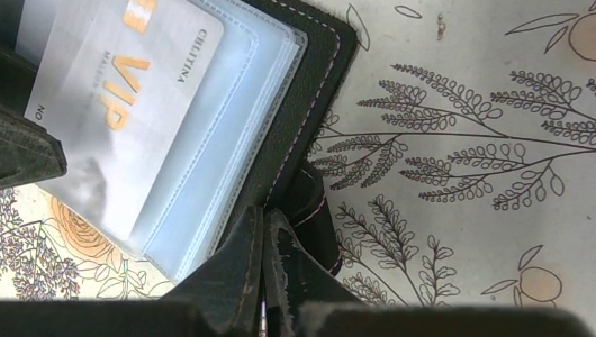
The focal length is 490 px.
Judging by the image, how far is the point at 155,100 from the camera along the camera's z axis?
153 mm

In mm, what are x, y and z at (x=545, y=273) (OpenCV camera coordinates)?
(61, 26, 124)

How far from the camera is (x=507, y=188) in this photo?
125 mm

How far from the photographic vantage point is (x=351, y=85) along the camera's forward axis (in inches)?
5.37

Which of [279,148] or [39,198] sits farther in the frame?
[39,198]

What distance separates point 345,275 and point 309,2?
3.18 inches

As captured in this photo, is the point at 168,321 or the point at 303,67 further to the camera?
the point at 303,67

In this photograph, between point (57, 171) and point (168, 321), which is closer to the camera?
point (168, 321)

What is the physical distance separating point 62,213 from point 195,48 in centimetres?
10.4

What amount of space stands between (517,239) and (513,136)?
0.026 metres

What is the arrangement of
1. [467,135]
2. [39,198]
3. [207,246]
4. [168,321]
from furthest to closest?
[39,198] > [207,246] > [467,135] > [168,321]

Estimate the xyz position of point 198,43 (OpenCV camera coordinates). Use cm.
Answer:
(-3.0, -3.7, 14.3)

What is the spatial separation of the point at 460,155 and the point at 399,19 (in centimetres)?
3.9

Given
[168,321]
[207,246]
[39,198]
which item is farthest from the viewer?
[39,198]

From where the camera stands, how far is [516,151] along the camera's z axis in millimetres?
122

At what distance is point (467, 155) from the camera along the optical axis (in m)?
0.127

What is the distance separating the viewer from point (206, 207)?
153 millimetres

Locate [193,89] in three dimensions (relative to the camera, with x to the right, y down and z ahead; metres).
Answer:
(-0.032, -0.024, 0.146)

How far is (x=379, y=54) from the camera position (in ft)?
0.433

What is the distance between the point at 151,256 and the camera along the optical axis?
171mm

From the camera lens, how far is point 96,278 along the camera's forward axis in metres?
0.197

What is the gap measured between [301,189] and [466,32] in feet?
0.198
